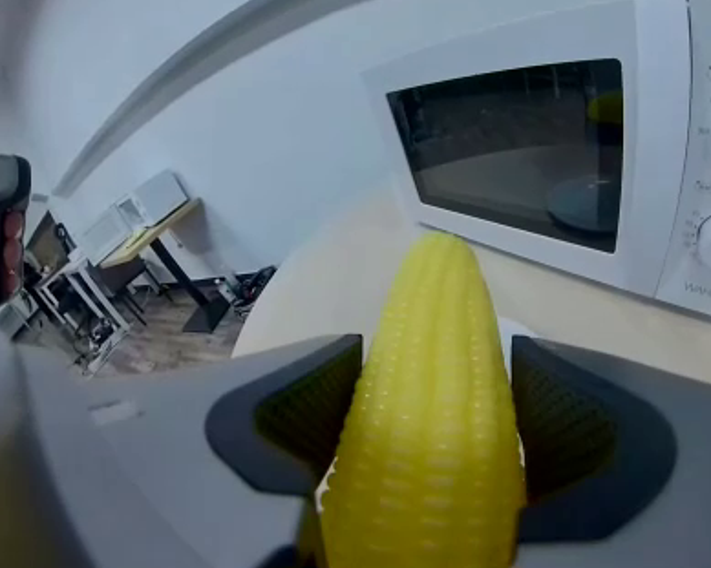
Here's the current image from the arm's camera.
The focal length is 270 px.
Can you tell how far the microwave at (604, 141) is from the camera?
Somewhere near 123 mm.
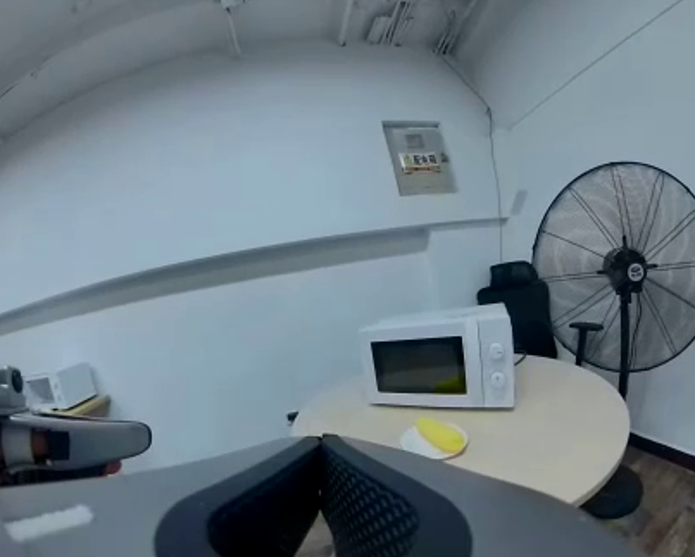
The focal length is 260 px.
Can you tell how far the corn cob at (442, 435) is from the camera?
Somewhere near 508 mm.
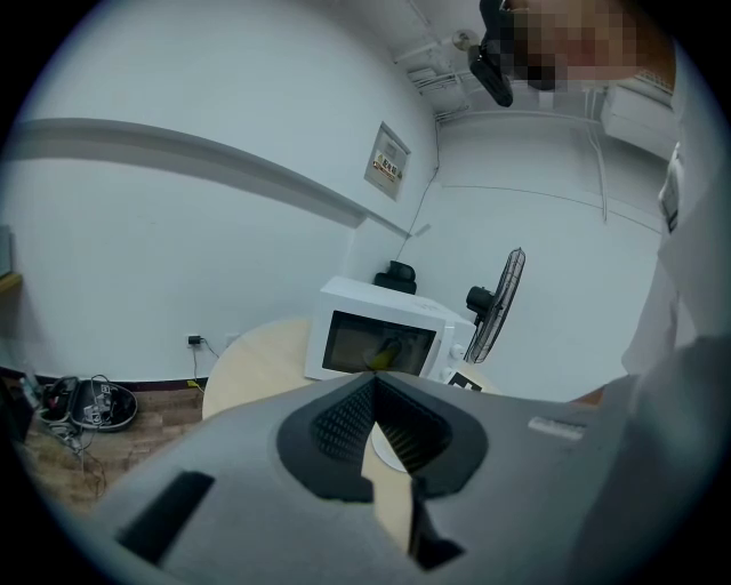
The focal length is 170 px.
Can you tell how far the printed notice at (388, 163) is from the camera?
Somewhere near 1296 mm.
